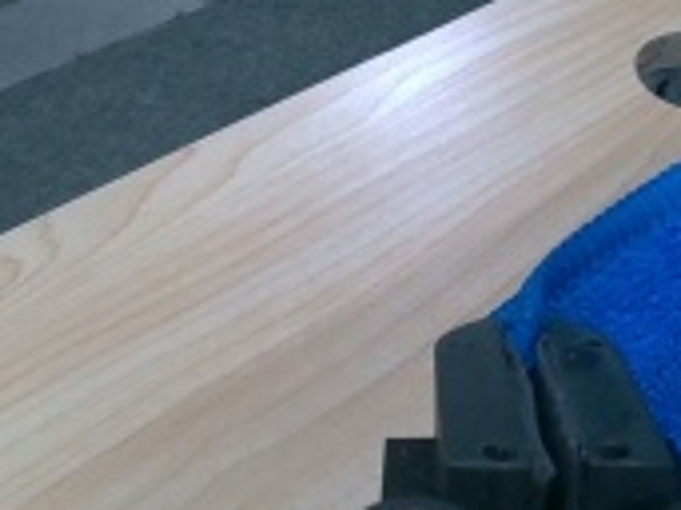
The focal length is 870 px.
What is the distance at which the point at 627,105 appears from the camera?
1.062 ft

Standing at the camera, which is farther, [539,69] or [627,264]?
[539,69]

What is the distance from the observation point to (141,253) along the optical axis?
11.58 inches

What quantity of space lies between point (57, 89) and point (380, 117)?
1061 mm

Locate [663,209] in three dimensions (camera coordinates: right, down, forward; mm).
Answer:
(43, -6, 112)

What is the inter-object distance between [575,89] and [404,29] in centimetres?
103.7

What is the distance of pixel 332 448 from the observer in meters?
0.239

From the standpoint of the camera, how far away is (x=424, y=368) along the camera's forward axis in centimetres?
25.4

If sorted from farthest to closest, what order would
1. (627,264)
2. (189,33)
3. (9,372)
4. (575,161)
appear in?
(189,33)
(575,161)
(9,372)
(627,264)

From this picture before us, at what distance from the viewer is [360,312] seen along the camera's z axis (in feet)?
0.884

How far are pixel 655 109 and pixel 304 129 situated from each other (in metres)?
0.131

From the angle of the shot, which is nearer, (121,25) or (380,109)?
(380,109)

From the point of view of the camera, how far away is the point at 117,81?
129.5 cm

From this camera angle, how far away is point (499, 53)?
0.349 meters

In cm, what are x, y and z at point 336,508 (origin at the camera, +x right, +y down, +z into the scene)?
(-0.1, 6.8, 22.7)

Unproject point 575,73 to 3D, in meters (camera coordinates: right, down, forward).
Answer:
(0.092, -0.070, 0.338)

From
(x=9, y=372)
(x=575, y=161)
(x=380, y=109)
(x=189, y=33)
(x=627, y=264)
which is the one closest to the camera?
(x=627, y=264)

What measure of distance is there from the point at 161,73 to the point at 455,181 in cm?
106.4

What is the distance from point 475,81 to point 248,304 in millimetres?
132

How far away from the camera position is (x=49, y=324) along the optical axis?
277mm

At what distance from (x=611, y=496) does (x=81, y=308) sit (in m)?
0.235

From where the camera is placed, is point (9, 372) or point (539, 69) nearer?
point (9, 372)

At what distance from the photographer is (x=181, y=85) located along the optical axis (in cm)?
128.0
